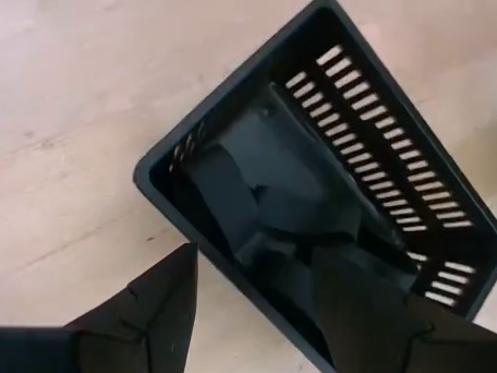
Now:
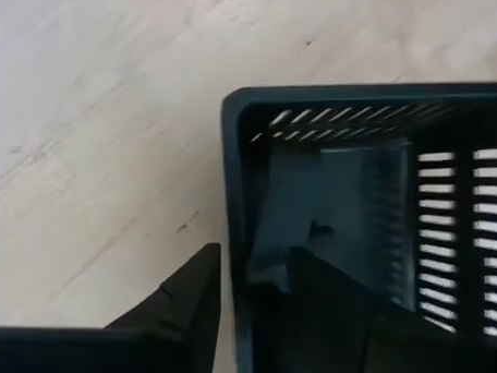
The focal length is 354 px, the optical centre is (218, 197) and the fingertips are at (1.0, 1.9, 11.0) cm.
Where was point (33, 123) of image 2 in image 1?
[51, 119]
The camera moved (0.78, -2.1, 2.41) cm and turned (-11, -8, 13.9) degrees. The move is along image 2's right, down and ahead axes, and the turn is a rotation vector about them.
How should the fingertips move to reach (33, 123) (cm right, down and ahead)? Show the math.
Same point in image 1: (51, 119)
Lens distortion: small
Without the rotation = (51, 119) rotated by (11, 8, -13.9) degrees = (80, 89)
Disparity in x = 80 − 33 = 47 px
Pixels from centre = 80 − 218 = -138 px
Depth = (focal length × move right − pixels from centre × move ahead) / disparity = (354 × 0.78 − (-138) × 2.41) / 47 = (276.12 − (-332.58)) / 47 = 608.7 / 47 = 13.0 cm
Right of the camera = (x − centre x) × depth / focal length = (33 − 218) × 13.0 / 354 = -6.8 cm
Down from the camera = (y − centre y) × depth / focal length = (123 − 197) × 13.0 / 354 = -2.7 cm
Offset = (right, down, depth) − fingertips = (-6.8, -2.7, 13.0) − (1.0, 1.9, 11.0) = (-7.8, -4.6, 2.0) cm
Between the fingers? no
